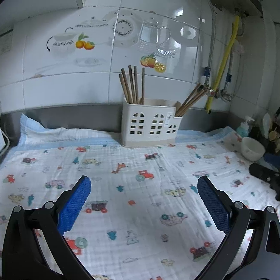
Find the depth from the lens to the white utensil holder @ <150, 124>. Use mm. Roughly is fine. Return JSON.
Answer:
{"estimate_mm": 391}
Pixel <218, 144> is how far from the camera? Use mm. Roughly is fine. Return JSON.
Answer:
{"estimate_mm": 504}
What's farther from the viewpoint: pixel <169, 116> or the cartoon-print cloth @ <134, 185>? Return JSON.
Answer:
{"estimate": "pixel <169, 116>"}
